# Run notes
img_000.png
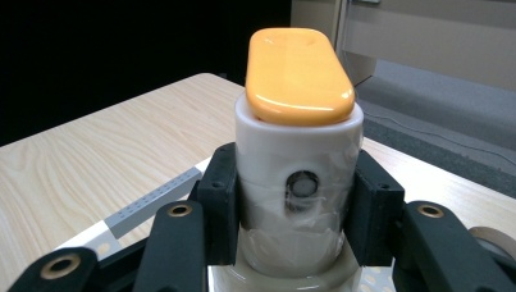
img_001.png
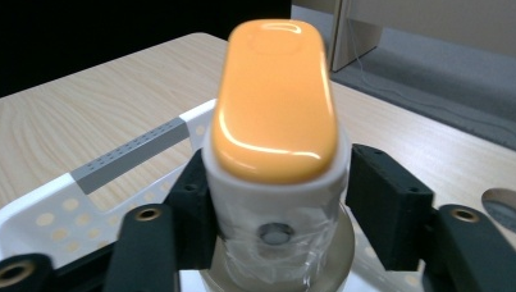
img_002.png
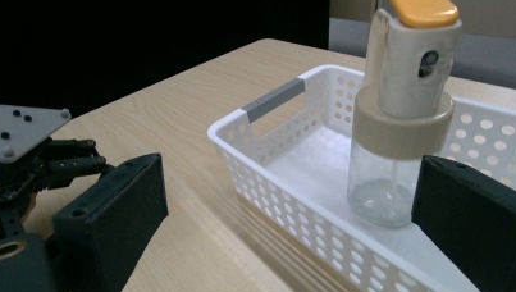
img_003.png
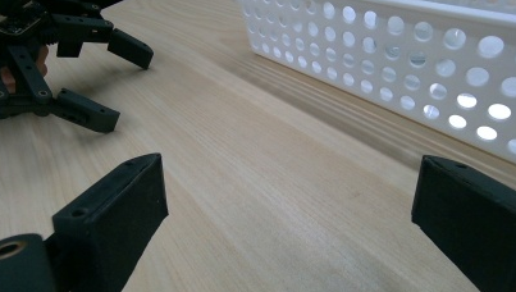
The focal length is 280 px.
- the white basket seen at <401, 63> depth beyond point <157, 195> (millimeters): 61
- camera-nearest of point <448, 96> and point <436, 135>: point <448, 96>
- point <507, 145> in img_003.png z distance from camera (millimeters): 137
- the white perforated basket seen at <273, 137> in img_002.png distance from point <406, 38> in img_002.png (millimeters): 170
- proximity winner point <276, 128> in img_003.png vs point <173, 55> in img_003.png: point <276, 128> in img_003.png
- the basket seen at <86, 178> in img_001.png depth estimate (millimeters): 171
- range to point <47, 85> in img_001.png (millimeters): 410
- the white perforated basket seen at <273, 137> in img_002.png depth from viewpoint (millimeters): 294
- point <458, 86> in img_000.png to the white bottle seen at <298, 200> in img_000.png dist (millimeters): 2420
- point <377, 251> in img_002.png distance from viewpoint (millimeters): 138
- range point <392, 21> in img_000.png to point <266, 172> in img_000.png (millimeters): 1584
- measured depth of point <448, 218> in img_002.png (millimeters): 79
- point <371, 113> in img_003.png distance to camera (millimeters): 188
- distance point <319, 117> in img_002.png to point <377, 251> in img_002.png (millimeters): 216
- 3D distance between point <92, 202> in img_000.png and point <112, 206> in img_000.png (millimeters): 27
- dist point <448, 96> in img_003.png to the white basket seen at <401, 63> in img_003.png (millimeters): 30
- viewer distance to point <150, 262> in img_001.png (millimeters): 52
